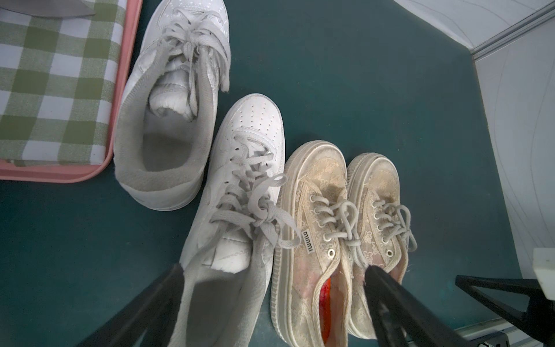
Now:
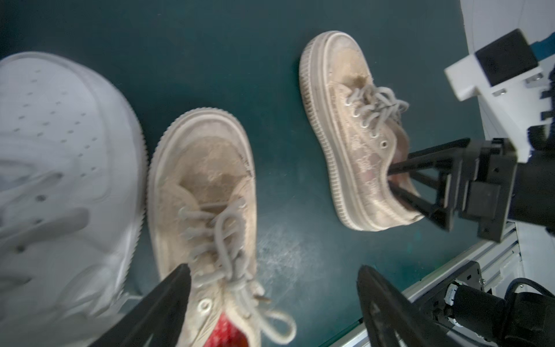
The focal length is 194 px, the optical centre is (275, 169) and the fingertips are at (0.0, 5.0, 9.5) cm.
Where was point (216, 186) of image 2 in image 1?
[323, 190]
